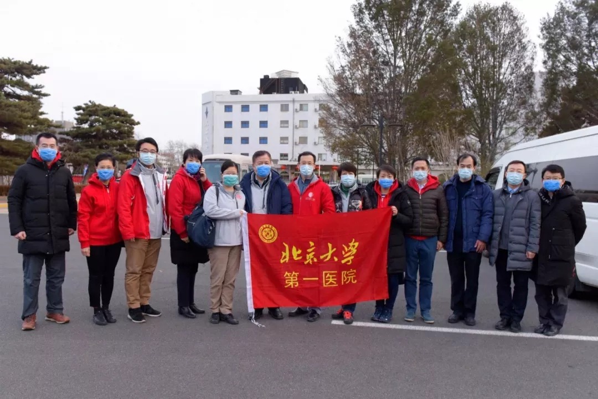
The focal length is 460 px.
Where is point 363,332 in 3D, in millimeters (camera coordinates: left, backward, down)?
(-715, -5145, 1470)

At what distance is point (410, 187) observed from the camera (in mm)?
5547

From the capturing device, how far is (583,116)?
2978cm

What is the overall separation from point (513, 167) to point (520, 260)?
1048 mm

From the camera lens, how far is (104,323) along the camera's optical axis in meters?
5.23

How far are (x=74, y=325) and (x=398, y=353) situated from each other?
11.6 feet

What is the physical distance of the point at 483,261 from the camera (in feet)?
33.2

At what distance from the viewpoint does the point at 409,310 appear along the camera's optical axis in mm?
5598

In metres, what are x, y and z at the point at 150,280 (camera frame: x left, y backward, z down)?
(1.82, -5.67, 0.98)

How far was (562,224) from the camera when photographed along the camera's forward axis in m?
5.00

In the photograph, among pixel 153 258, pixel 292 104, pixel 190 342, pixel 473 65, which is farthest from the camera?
pixel 292 104

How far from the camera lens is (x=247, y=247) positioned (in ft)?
18.0

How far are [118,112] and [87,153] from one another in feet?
14.1

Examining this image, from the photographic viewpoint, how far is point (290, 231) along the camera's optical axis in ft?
18.2

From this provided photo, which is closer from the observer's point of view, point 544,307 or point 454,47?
point 544,307

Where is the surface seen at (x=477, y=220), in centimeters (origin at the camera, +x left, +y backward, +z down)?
(-205, -535, 25)

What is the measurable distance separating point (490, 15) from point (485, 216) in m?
33.7

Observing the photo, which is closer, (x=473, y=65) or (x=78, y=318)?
(x=78, y=318)

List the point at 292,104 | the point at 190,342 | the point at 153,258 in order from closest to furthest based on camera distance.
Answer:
the point at 190,342
the point at 153,258
the point at 292,104

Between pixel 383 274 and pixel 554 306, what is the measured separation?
6.18 ft

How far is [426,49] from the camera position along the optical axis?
25875mm

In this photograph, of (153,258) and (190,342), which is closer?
(190,342)

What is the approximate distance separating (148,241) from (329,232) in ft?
7.03
